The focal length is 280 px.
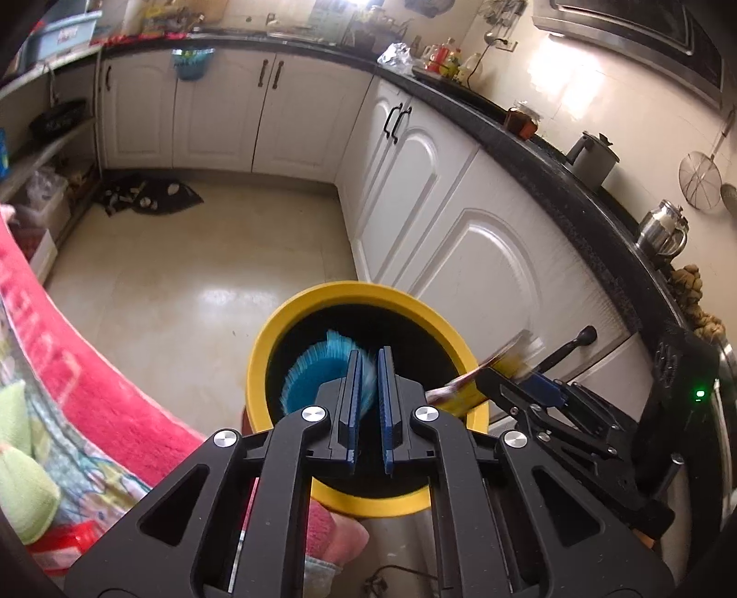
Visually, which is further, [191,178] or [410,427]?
[191,178]

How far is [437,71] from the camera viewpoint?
102.7 centimetres

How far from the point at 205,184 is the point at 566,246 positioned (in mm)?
1441

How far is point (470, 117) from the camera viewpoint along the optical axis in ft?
1.31

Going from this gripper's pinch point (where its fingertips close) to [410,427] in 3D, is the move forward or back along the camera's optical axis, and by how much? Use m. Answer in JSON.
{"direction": "back", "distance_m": 0.053}

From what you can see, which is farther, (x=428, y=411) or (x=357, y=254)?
(x=357, y=254)

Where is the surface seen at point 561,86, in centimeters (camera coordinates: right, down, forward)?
(74.9, -79.9, 68.1)

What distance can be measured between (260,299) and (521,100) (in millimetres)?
1338

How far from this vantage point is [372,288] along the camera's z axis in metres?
0.36

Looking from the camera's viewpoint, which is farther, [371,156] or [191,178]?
[191,178]

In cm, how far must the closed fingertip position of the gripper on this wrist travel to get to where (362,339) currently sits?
26.3

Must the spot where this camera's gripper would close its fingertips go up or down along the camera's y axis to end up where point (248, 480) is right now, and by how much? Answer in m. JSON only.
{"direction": "down", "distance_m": 0.020}

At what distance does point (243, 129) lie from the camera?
1.00 meters

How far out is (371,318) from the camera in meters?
0.37

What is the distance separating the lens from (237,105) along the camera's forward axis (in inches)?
35.40

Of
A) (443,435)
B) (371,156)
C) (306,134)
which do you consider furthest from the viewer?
(306,134)

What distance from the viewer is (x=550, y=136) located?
792 mm

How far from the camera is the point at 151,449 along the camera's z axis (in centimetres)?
12.5

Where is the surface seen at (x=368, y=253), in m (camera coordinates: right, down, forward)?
(0.001, -0.124, 0.887)

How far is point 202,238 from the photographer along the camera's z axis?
0.97 metres

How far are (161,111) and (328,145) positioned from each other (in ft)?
2.66

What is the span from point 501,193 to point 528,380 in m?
0.31

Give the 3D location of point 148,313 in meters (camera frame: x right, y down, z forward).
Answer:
(-0.692, 0.066, 0.695)

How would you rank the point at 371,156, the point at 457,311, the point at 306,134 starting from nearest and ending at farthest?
the point at 457,311
the point at 371,156
the point at 306,134

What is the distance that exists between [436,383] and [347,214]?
2.960 ft

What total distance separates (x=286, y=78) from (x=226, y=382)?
1.12 meters

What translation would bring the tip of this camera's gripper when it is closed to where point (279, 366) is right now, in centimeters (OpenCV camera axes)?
(-9.4, 4.4, 15.3)
